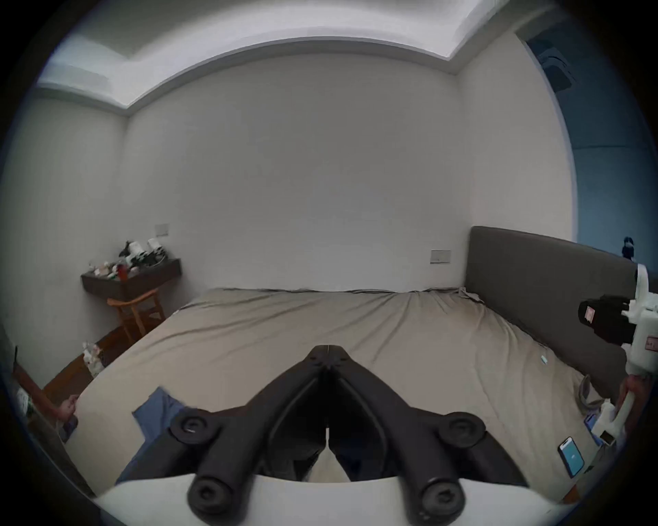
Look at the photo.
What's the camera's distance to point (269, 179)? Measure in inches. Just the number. 45.5
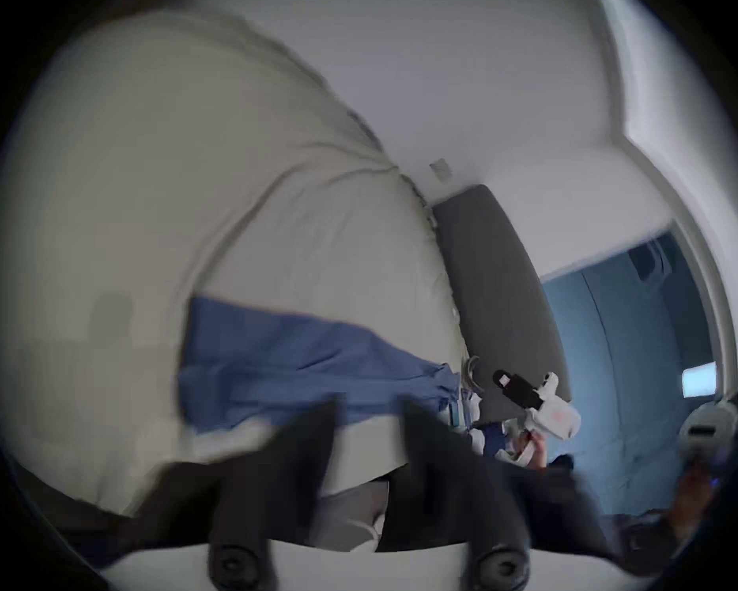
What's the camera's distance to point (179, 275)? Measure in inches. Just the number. 6.6
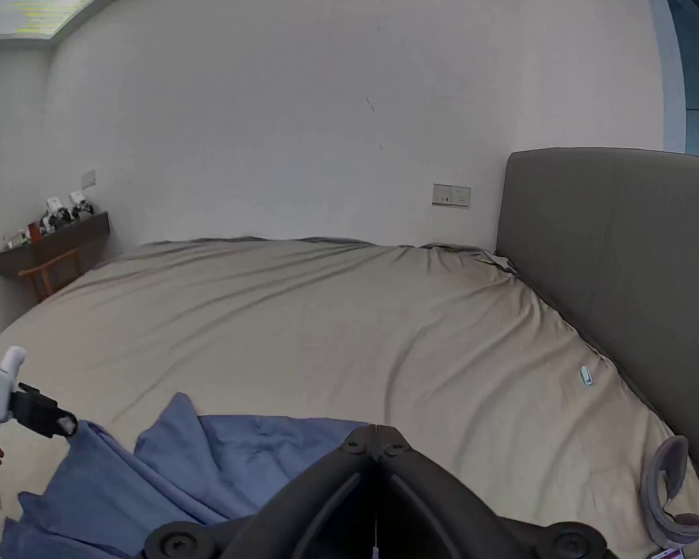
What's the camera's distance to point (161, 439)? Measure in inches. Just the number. 12.4
